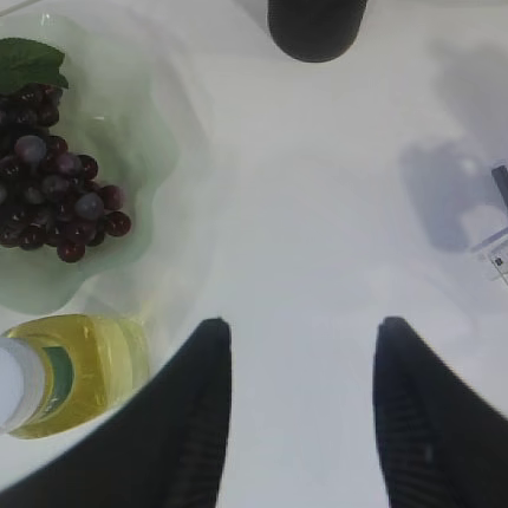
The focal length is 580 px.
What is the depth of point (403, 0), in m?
0.520
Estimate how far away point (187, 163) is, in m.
0.477
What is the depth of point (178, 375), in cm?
9.3
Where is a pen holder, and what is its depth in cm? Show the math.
Pixel: (314, 24)
Edge pixels: (268, 1), (366, 1)
Span in the image = 366 - 268 = 98 px
True span: about 7.7 cm
Distance = focal length * true span / span in the image = 580 * 7.7 / 98 = 45.6 cm
